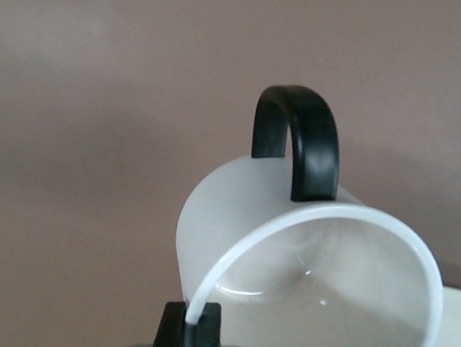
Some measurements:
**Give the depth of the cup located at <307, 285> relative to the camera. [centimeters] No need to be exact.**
23

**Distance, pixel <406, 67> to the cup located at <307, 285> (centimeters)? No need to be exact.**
28

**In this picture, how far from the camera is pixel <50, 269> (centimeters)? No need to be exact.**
46

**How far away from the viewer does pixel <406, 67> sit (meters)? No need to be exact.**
0.43

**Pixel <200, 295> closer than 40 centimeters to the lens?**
yep

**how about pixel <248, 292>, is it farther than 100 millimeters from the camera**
yep

